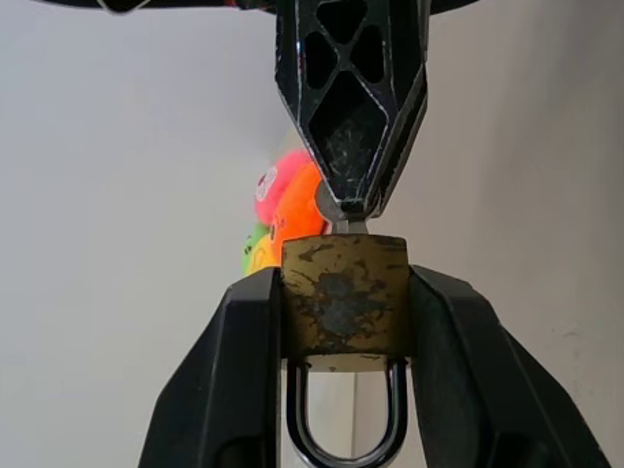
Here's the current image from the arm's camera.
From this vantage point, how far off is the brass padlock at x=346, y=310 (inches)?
3.5 inches.
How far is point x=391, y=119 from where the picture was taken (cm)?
9.7 centimeters.
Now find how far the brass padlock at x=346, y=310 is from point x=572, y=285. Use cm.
12.2 centimeters.
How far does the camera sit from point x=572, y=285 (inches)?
7.1 inches.
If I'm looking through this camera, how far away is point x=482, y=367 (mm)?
67 millimeters.
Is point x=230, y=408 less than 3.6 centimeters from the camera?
No.
